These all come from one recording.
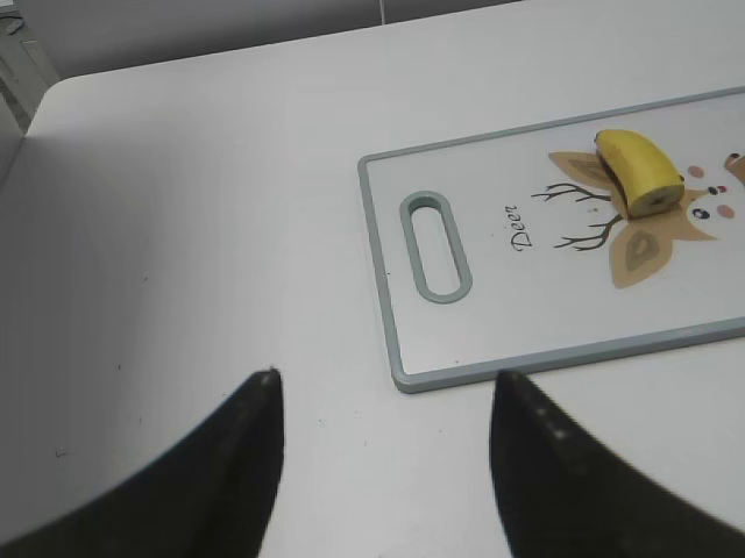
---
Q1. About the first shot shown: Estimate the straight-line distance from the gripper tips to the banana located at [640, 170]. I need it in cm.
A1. Around 34.9 cm, I'd say.

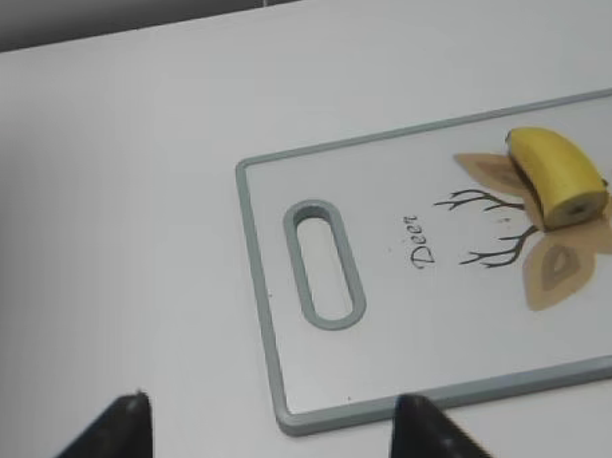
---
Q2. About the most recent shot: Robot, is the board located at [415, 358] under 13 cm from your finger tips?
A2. no

